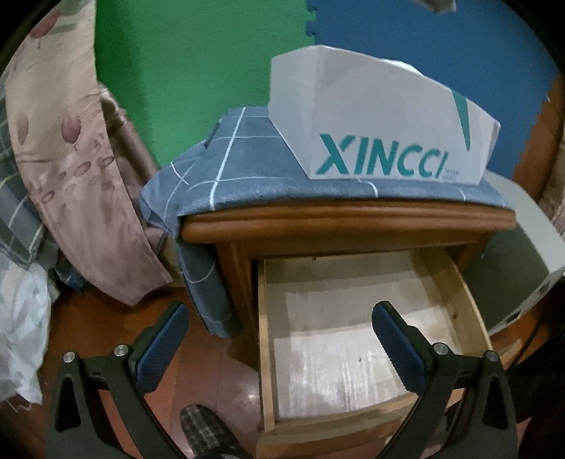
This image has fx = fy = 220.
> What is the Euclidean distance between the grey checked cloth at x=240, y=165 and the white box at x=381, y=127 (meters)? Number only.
0.132
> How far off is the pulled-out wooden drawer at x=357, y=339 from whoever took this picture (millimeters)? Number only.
296
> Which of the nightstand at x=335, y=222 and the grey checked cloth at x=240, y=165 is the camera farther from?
grey checked cloth
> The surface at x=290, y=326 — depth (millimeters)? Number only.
310
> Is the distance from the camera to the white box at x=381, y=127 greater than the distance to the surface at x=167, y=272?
No
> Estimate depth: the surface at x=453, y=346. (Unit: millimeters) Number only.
265
